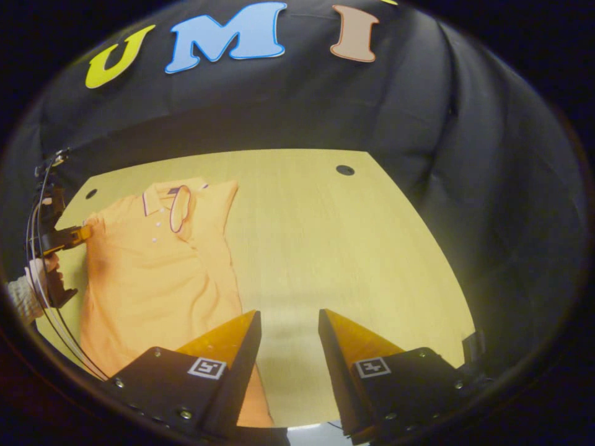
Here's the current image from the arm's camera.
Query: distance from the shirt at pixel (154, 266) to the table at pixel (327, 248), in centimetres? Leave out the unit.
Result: 31.4
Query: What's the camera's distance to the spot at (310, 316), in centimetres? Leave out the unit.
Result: 25.0
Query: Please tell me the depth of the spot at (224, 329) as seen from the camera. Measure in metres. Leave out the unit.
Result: 0.104
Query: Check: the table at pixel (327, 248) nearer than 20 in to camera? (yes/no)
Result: Yes
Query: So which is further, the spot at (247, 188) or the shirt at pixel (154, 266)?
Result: spot at (247, 188)
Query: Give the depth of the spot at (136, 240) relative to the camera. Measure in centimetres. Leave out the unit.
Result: 30.7
